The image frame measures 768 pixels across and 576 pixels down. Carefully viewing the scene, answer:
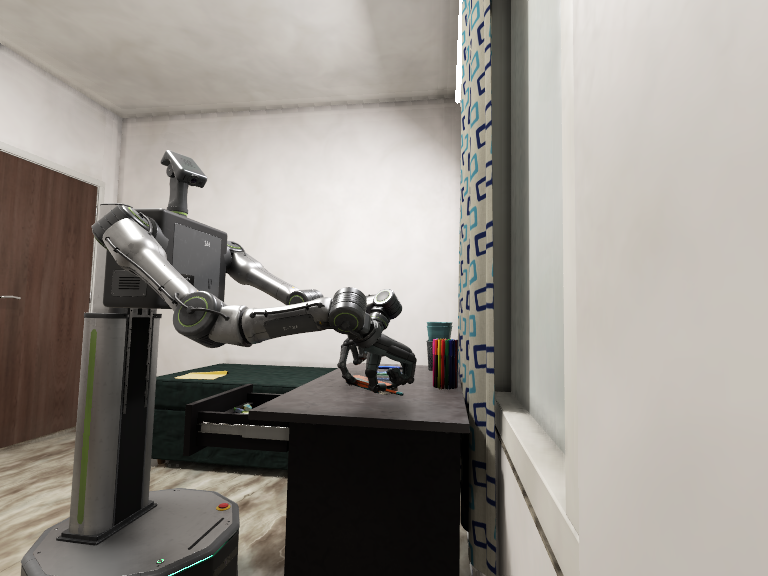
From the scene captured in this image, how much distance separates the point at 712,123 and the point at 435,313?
9.847 feet

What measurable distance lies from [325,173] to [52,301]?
229.9 cm

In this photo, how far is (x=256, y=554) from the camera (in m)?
1.592

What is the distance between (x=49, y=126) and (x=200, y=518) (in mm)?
3201

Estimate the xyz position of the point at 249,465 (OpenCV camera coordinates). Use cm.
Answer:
(-78.4, 103.5, 235.7)

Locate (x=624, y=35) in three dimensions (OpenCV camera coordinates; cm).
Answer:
(14.5, -15.2, 24.3)

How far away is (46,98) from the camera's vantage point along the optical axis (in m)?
2.996

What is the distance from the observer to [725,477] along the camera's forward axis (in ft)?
0.499

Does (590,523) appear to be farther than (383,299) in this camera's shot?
No

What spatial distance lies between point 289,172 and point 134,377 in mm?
2434

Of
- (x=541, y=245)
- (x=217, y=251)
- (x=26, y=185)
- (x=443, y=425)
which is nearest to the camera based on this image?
(x=541, y=245)

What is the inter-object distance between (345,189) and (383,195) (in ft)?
1.059

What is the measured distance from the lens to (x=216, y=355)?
3393mm

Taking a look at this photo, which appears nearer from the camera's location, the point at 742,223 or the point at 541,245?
the point at 742,223

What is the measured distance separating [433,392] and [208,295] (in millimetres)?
600

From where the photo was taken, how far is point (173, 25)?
2484 mm

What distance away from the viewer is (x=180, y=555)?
3.762 ft

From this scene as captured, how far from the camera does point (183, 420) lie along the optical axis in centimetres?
244.0

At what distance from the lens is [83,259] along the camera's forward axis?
3.316 m

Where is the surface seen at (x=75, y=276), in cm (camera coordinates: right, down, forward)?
(-247.7, -9.2, 324.6)

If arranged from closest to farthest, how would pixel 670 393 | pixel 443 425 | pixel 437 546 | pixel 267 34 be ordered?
pixel 670 393 < pixel 443 425 < pixel 437 546 < pixel 267 34

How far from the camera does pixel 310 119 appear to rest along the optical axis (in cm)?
341.4

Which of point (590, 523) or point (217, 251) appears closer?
point (590, 523)
